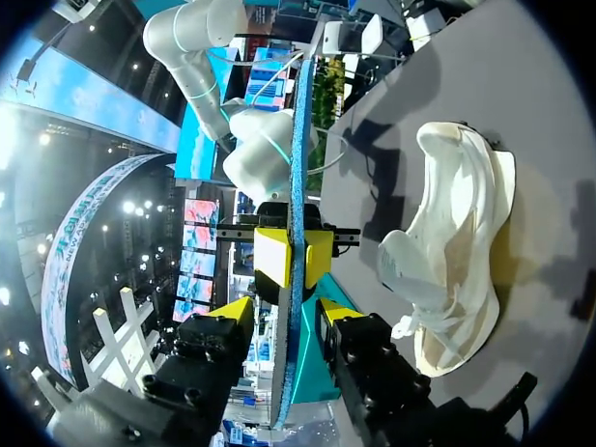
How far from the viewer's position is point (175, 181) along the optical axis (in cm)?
576.1

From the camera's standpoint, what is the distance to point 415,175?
0.317 m

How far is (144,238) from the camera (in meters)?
4.619

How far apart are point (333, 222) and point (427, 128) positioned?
1.985 feet

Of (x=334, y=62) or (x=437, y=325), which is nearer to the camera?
(x=437, y=325)

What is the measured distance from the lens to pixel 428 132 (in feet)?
0.475

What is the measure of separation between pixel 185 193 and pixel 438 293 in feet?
22.855

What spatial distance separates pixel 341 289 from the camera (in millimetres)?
596

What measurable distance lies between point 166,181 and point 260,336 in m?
5.326

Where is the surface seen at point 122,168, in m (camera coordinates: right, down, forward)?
(-4.119, -1.313, 3.347)

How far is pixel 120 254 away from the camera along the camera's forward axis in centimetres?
364.1

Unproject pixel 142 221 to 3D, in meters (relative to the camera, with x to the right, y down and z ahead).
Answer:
(-4.273, -0.064, 4.448)

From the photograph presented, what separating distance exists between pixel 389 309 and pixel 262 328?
569.1cm

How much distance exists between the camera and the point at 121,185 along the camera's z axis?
341.8cm

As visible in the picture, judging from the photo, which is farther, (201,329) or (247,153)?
(247,153)

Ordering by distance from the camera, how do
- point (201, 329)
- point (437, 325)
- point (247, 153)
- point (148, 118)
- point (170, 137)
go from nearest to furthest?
point (201, 329), point (437, 325), point (247, 153), point (148, 118), point (170, 137)

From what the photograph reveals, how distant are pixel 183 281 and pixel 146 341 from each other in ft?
8.363

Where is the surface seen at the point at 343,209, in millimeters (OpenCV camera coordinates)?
(149, -48, 662)

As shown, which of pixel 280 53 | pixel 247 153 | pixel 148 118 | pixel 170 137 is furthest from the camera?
pixel 170 137

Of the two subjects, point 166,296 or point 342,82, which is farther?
point 166,296

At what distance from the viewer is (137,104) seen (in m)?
3.079

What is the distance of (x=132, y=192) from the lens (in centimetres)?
388.1

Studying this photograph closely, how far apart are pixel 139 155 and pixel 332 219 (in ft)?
18.338
